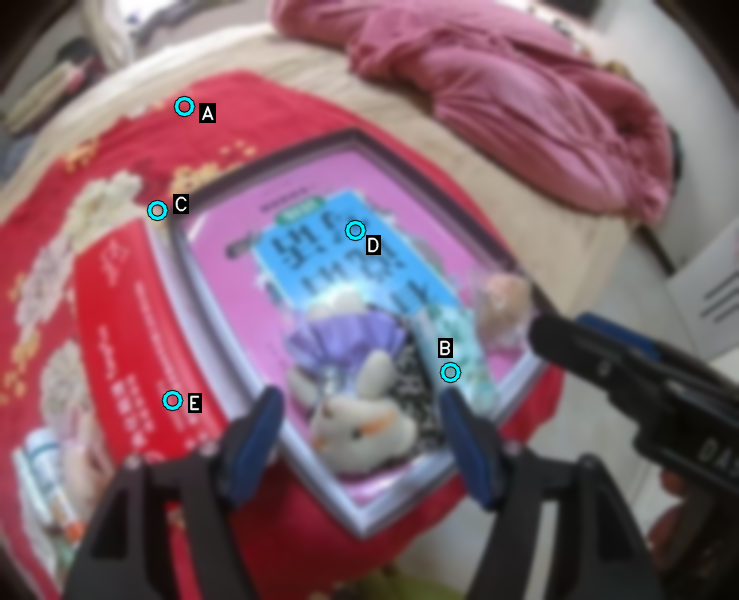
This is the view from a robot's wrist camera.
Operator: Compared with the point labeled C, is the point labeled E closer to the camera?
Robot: Yes
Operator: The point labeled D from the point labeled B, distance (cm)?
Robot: 15.0 cm
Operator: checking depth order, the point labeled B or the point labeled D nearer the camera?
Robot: The point labeled B
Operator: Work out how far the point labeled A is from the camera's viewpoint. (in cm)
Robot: 32.2 cm
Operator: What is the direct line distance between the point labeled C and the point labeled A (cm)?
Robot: 27.7 cm
